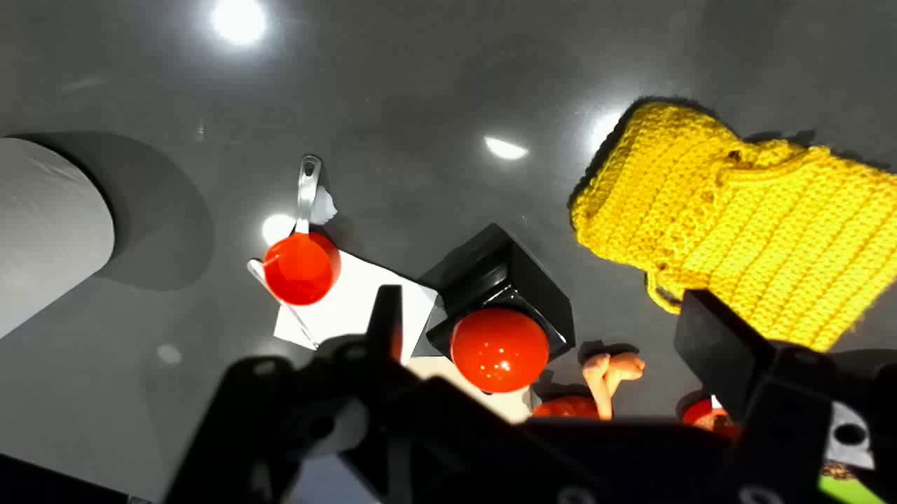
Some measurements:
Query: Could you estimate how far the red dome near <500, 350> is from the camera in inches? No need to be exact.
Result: About 17 in.
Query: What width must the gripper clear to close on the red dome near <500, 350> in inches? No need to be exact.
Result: About 3 in.
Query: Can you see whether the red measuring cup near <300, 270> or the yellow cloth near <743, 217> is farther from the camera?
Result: The red measuring cup.
